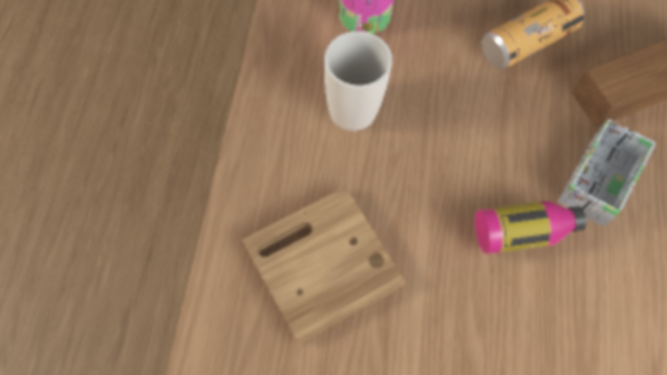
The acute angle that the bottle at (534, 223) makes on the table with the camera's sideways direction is 9 deg.
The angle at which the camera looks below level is 66 deg.
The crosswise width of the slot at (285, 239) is 2 cm.
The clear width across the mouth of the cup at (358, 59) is 7 cm.
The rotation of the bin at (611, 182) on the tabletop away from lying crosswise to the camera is 57 deg.
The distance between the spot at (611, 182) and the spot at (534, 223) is 15 cm.
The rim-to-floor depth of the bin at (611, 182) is 4 cm.
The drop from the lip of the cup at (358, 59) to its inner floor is 11 cm.
